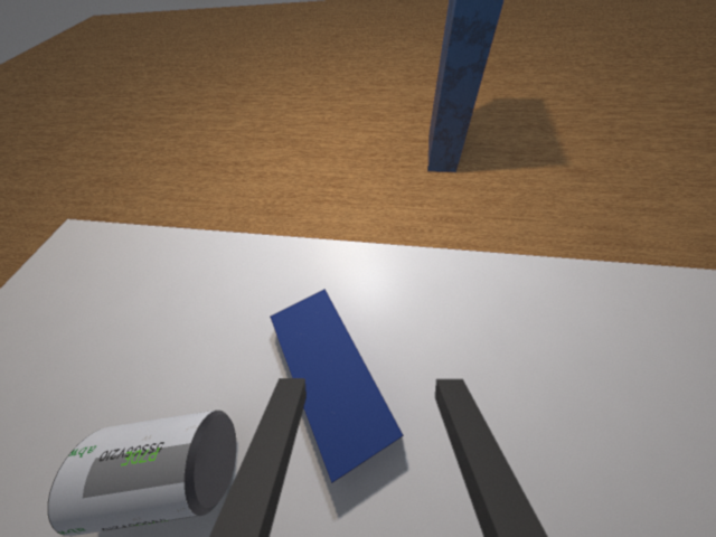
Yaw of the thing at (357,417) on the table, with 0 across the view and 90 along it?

62°

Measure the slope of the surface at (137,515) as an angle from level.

51°

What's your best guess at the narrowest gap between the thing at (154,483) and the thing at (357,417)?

67 mm

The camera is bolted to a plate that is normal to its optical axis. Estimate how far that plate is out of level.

32°

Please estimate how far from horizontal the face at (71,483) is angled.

4°

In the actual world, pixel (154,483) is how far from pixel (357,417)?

158 mm

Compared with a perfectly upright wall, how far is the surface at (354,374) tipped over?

90°

